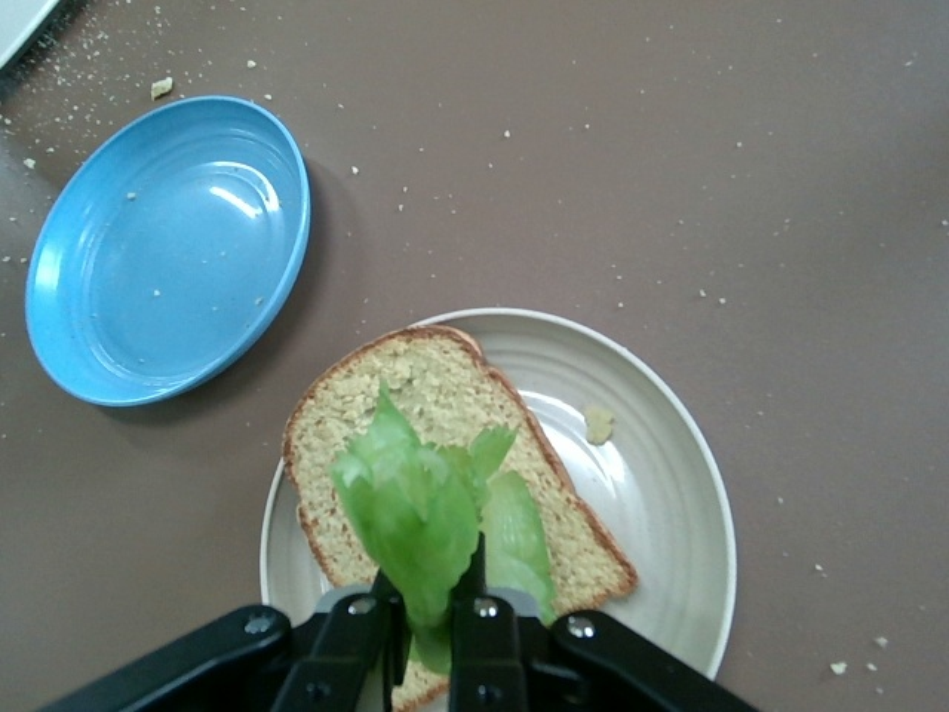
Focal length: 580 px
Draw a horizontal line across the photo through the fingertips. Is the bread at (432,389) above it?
yes

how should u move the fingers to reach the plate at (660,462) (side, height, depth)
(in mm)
right 87, up 9 and forward 73

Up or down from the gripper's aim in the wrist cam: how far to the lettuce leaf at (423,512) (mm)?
up 35

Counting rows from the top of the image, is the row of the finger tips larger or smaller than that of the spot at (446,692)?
smaller

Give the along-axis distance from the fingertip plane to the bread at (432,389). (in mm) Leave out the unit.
90

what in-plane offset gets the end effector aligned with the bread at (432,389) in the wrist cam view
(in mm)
left 8 and up 36

